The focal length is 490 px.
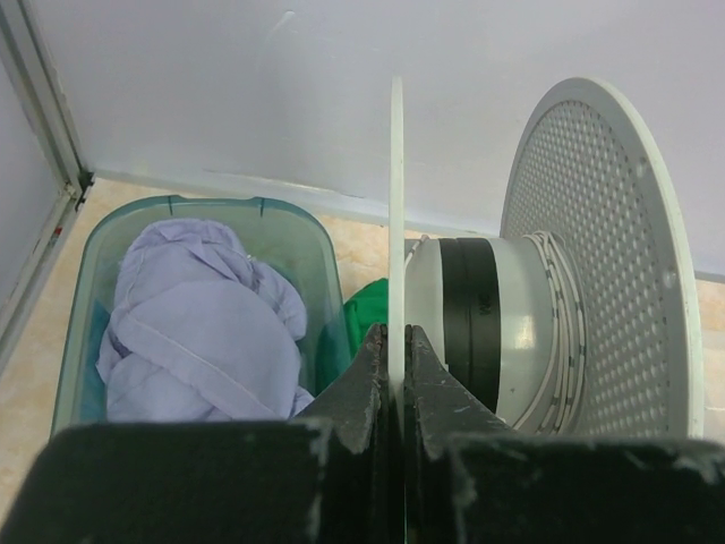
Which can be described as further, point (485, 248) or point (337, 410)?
point (485, 248)

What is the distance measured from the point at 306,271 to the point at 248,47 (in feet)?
0.83

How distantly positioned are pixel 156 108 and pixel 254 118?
0.12 m

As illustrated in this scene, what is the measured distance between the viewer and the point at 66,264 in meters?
0.58

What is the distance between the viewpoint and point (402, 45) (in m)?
0.53

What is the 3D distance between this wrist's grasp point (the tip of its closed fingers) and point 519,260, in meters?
0.05

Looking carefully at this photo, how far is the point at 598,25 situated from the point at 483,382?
49.2 cm

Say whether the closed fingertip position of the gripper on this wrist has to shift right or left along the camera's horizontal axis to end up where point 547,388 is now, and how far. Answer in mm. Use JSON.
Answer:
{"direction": "right", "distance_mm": 49}

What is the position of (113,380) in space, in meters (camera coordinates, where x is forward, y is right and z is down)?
(0.471, -0.230, 0.101)

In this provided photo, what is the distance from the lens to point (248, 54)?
1.787ft

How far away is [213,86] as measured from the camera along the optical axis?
580 millimetres

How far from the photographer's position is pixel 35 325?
53.7 cm

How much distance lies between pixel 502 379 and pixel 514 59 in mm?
477

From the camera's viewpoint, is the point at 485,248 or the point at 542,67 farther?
the point at 542,67

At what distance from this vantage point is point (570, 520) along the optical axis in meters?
0.03

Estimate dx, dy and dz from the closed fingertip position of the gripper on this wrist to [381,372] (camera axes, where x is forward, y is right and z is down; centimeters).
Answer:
(-4.6, -0.7, 0.2)

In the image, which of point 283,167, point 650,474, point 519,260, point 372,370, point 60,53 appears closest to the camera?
point 650,474

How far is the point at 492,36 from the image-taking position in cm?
50.9

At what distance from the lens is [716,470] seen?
1.18 inches

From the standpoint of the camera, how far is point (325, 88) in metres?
0.57

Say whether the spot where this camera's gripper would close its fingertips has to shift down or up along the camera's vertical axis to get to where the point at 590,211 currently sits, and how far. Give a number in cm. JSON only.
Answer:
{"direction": "up", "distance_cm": 3.8}

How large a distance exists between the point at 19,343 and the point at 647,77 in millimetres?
739

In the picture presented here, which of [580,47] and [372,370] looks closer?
[372,370]

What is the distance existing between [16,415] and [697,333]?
0.57 meters

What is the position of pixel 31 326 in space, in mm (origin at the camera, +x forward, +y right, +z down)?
(535, -346, 58)

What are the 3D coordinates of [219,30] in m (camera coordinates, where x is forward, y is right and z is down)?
(0.522, -0.149, -0.254)

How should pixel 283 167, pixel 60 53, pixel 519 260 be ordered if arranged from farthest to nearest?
pixel 283 167
pixel 60 53
pixel 519 260
